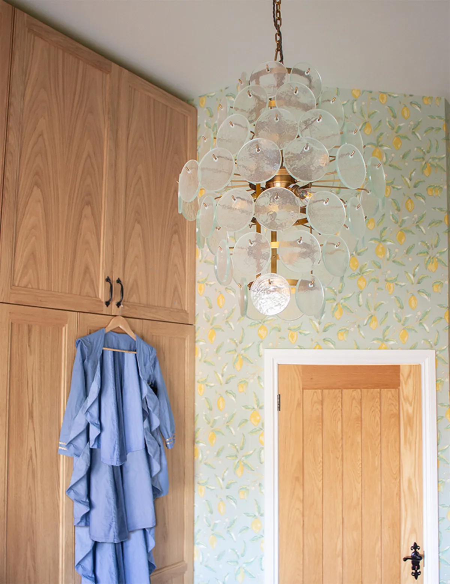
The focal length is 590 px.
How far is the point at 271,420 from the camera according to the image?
265 cm

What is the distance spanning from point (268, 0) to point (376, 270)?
1241 mm

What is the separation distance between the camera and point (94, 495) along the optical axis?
7.09 ft

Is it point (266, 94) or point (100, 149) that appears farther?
point (100, 149)

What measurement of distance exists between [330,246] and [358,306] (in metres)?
1.43

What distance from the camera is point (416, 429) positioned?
2635 millimetres

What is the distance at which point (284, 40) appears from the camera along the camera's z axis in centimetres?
240

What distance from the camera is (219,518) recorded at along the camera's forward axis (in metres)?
2.68

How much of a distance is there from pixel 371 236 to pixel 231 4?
1.18 m

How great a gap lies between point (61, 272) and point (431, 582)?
2.03m

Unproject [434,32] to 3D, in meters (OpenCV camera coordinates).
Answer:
(0.83, -1.03, 2.36)

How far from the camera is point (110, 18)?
2271 mm

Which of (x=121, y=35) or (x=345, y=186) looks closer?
(x=345, y=186)

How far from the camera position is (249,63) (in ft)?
8.48

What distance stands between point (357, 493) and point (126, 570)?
3.40 ft

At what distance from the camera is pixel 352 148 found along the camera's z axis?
1.31 metres

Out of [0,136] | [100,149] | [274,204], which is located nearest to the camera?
[274,204]

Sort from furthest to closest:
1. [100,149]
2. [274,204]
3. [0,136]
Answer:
[100,149] → [0,136] → [274,204]

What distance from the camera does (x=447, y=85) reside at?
8.99ft

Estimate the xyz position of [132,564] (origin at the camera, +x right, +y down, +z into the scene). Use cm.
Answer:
(-35, 103, 224)

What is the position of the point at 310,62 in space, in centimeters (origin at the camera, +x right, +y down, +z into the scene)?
(37, -100, 259)

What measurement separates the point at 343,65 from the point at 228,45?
1.73 feet
